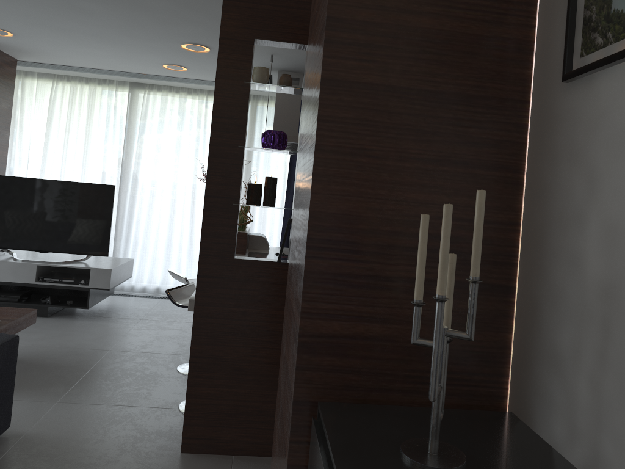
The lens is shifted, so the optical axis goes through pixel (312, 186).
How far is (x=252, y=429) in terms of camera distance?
2706mm

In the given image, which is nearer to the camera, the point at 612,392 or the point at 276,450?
the point at 612,392

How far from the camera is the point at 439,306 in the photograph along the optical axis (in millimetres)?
799

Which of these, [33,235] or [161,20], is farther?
[33,235]

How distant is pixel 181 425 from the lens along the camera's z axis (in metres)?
2.98

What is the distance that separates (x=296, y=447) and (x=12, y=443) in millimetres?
2252

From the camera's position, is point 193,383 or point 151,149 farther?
point 151,149

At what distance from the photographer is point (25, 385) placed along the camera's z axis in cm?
336

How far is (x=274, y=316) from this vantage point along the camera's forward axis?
8.95ft

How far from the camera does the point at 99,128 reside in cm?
658

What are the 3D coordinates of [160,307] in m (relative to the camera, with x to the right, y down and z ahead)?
(-1.67, 1.33, 5.90)

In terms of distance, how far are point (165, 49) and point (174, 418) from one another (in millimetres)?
3183

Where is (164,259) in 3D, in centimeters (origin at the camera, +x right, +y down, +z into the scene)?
(-181, 90, 661)

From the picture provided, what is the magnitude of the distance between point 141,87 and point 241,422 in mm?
4922

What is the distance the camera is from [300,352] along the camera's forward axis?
105 cm

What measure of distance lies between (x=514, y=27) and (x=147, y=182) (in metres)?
6.06

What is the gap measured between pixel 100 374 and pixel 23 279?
6.07 feet

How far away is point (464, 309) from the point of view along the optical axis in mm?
1083

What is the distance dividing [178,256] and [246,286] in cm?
413

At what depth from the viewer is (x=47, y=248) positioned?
205 inches

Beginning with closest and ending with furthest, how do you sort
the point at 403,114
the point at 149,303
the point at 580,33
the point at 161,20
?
the point at 580,33, the point at 403,114, the point at 161,20, the point at 149,303

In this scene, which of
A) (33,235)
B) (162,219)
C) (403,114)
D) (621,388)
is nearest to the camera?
(621,388)

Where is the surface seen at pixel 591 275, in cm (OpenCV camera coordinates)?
(44, 14, 85)
